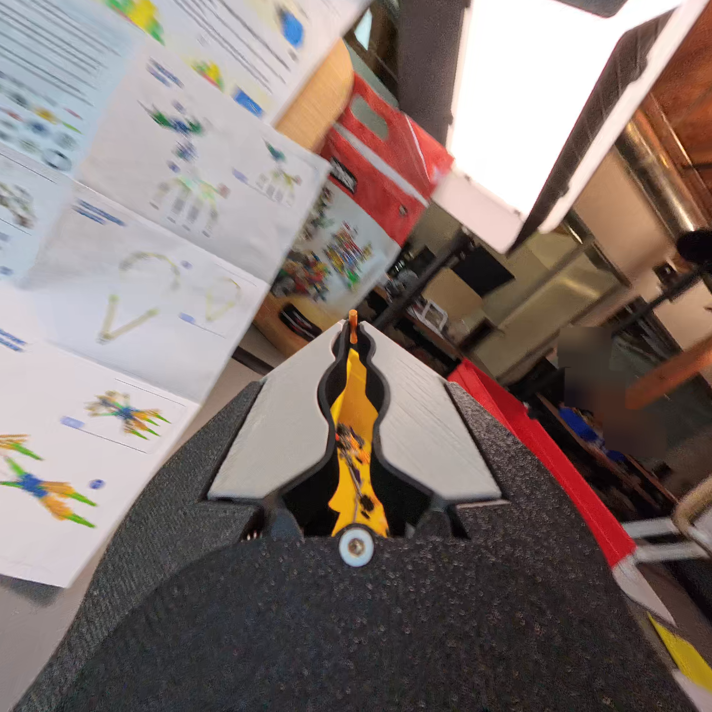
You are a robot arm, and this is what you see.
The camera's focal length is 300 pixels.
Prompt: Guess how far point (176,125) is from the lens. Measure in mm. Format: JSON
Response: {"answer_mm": 283}

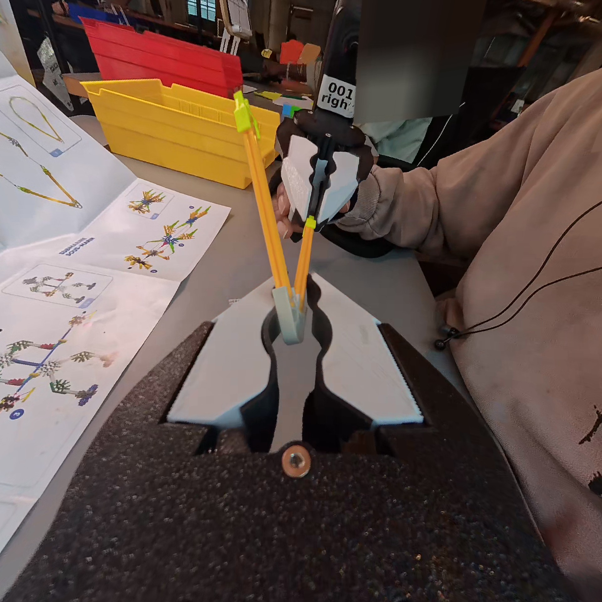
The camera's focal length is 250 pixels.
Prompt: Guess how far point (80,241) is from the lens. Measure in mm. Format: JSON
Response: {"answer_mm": 295}

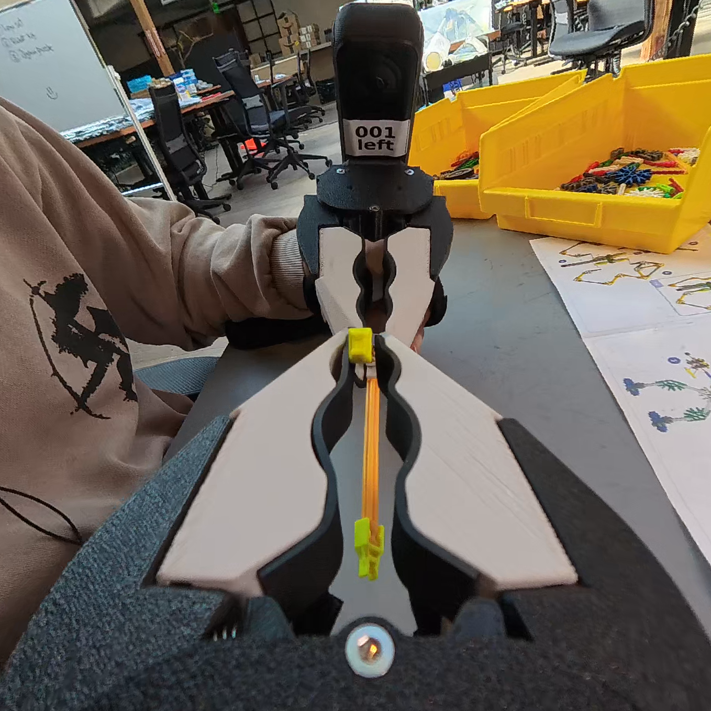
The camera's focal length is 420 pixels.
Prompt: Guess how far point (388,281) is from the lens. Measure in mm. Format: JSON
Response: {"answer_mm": 228}

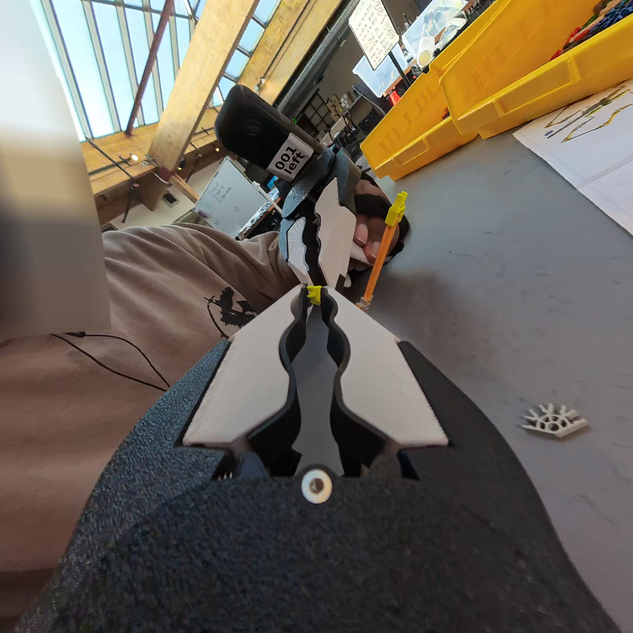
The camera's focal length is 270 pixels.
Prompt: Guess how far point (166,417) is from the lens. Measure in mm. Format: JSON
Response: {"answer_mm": 69}

